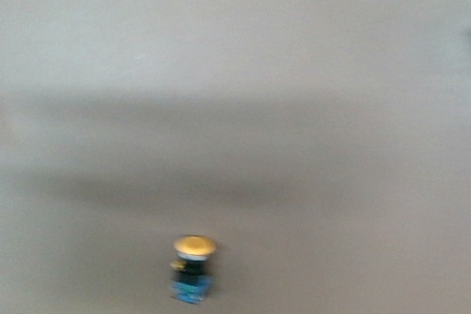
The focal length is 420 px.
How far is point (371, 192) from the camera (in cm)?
46.4
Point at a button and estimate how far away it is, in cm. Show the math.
Position in the image: (191, 269)
Opposite edges: (186, 302), (197, 236)
Size in pixels = √((197 - 186)² + (302 - 236)²) = 67 px
Physical size ≈ 8.6 cm
Depth = focal length × physical size / size in pixels = 420 × 8.6 / 67 = 53.9 cm
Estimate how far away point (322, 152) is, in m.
0.468
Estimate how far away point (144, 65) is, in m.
0.493
